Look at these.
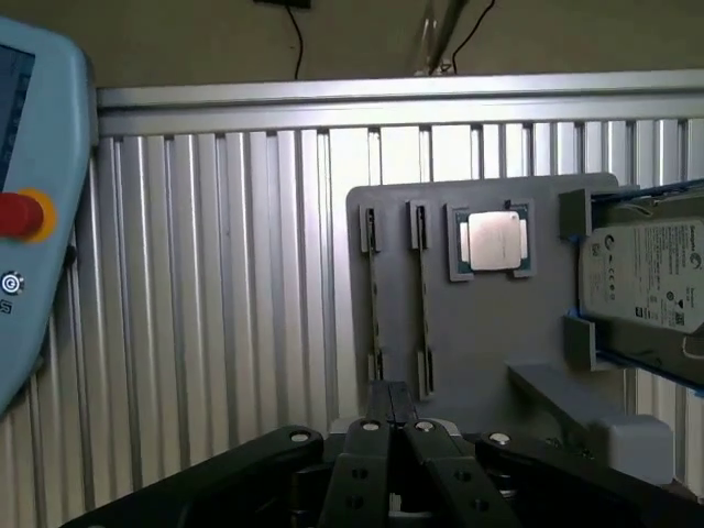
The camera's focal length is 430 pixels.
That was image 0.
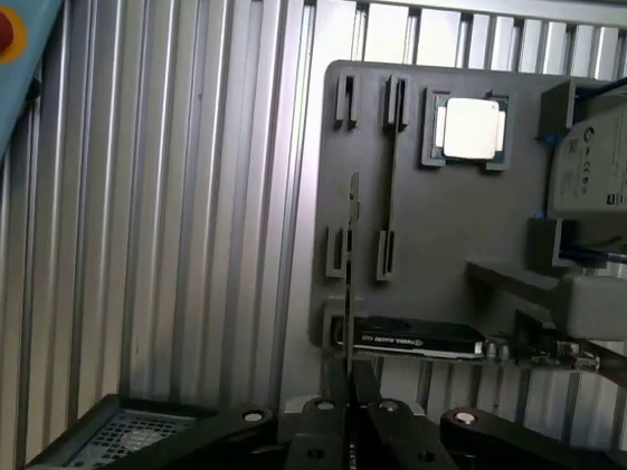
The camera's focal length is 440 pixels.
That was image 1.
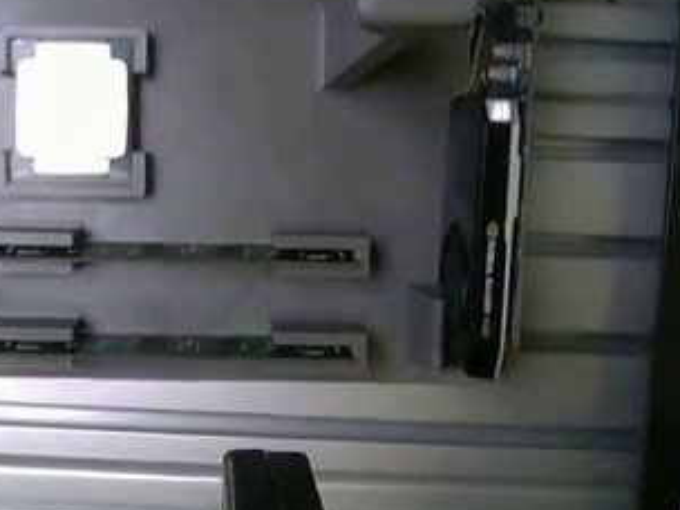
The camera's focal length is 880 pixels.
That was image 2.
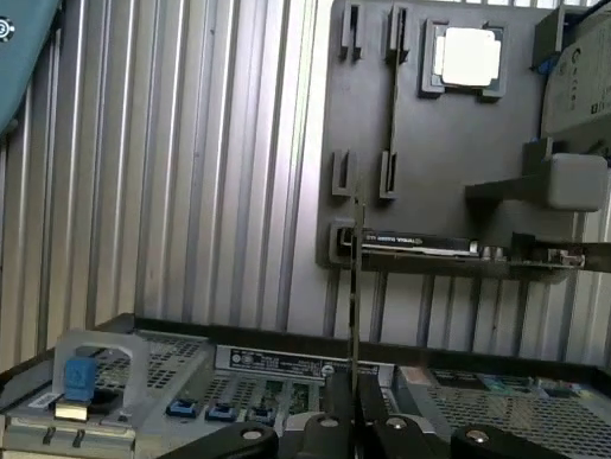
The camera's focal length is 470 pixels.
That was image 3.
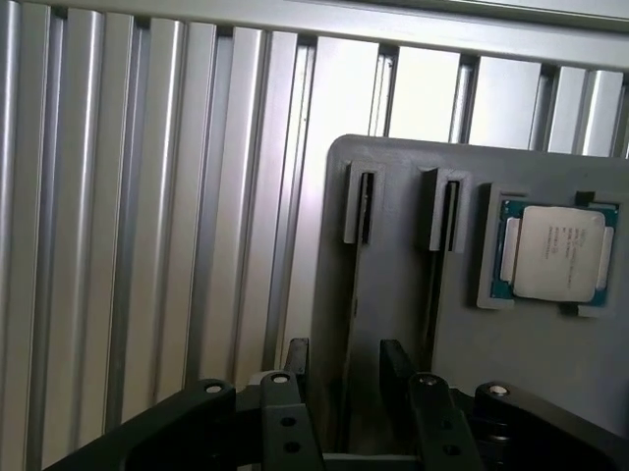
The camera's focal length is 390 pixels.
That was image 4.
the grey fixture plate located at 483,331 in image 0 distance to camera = 331 mm.
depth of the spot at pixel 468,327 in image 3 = 385 mm.
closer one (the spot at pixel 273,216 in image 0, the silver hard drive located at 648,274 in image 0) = The silver hard drive located at 648,274 in image 0.
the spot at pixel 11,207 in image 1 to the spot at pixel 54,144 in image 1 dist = 59 mm.
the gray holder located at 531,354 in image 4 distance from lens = 189 mm.
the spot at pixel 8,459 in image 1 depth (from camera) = 342 mm.
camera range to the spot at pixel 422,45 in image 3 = 370 mm.
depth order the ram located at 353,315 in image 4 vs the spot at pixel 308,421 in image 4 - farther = The ram located at 353,315 in image 4.
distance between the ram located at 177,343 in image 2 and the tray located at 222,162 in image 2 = 74 mm.
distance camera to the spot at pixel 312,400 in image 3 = 324 mm.
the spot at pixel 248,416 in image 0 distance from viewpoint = 342 mm.
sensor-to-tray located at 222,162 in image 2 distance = 342 mm.
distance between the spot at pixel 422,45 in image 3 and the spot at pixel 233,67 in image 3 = 151 mm.
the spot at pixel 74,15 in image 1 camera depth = 330 mm.
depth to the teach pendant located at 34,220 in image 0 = 284 mm.
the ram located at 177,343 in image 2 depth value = 345 mm.
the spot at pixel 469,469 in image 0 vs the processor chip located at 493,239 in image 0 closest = The spot at pixel 469,469 in image 0.
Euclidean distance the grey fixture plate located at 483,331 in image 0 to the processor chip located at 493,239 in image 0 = 72 mm.
